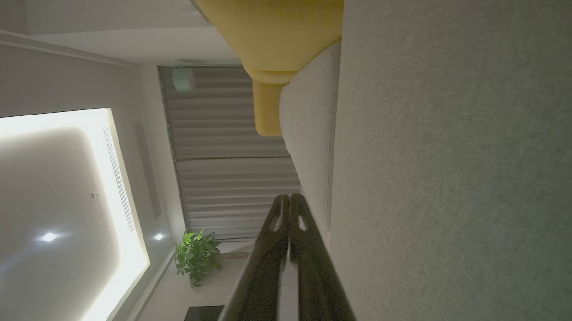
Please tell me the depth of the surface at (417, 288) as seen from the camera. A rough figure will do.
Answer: It's roughly 17 cm from the lens.
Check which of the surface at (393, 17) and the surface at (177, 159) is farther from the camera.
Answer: That's the surface at (177, 159).
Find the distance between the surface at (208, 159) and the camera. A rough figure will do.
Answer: 403 cm or so.
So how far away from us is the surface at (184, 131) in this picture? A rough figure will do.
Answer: Close to 392 cm.
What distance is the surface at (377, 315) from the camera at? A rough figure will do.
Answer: Depth: 24 cm.
